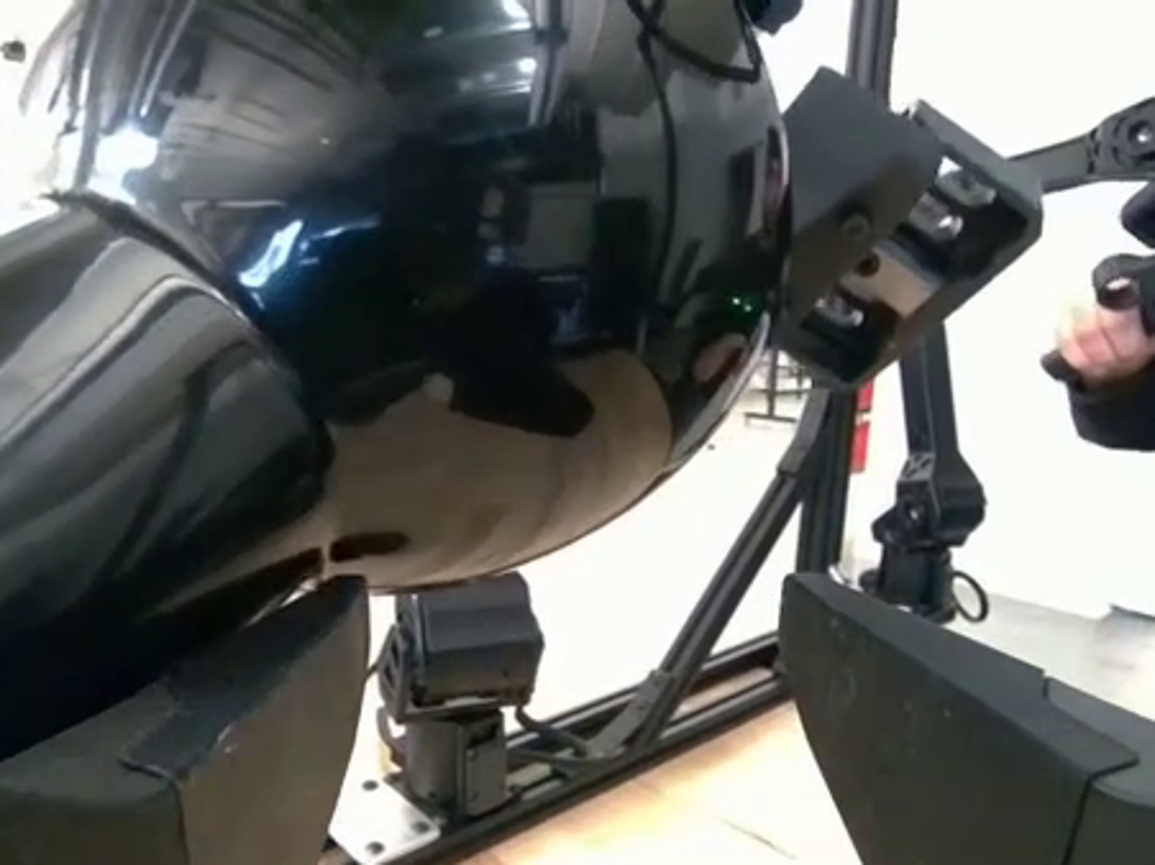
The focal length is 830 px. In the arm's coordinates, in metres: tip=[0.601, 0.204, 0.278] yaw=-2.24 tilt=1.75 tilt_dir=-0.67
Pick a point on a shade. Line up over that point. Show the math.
Shade: pixel (352, 282)
Going straight down, the gripper lands at: (586, 611)
Gap right in the image: about -0.026 m
Gap up in the image: about -0.015 m (as if seen from straight overhead; perspective puts the point's pixel above the landing spot)
Image right, in the arm's axes = (cos(yaw), sin(yaw)) = (cos(-2.24), sin(-2.24)) = (-0.620, -0.784)
Image up, in the arm's axes = (-sin(yaw), cos(yaw)) = (0.784, -0.620)
Move = gap right * image right + gap up * image up = -0.026 * (-0.620, -0.784) + (-0.015) * (0.784, -0.620) = (0.004, 0.030) m
Goal = tip + move = (0.601, 0.204) + (0.004, 0.030) = (0.605, 0.234) m
Length of the move = sqrt(0.004^2 + 0.030^2) = 0.030 m
Lined up to begin with (within 0.02 m)? 0.030 >= 0.02, so no
